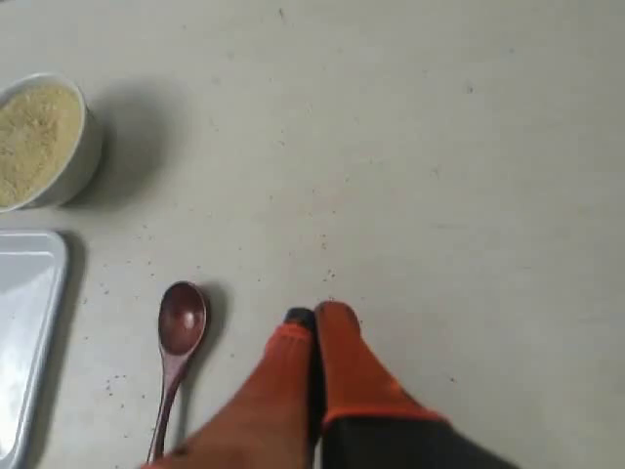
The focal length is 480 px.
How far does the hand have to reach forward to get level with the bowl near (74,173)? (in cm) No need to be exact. approximately 26 centimetres
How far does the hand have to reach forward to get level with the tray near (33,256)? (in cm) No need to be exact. approximately 29 centimetres
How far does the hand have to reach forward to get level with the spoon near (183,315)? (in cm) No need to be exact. approximately 20 centimetres
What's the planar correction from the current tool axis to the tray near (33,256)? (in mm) 240 millimetres left, 108 millimetres down
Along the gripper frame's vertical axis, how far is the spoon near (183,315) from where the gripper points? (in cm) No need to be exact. 11 centimetres down
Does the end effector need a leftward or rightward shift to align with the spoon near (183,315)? left
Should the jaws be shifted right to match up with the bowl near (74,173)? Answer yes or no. no
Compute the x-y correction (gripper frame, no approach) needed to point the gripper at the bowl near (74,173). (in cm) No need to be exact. 18 centimetres left, 3 centimetres down
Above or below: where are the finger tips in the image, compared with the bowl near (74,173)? below
